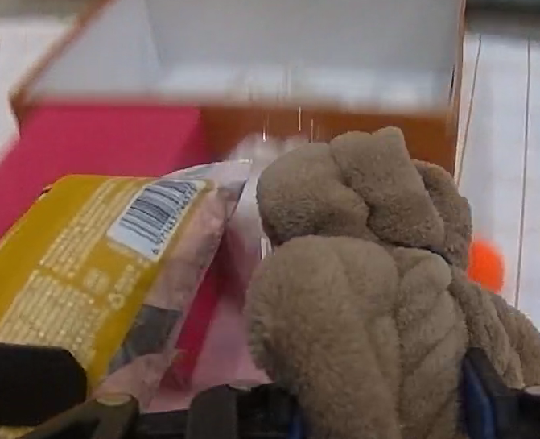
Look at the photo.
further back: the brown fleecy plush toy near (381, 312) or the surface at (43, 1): the surface at (43, 1)
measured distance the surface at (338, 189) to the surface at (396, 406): 6.5 centimeters
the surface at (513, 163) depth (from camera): 43.8 centimeters
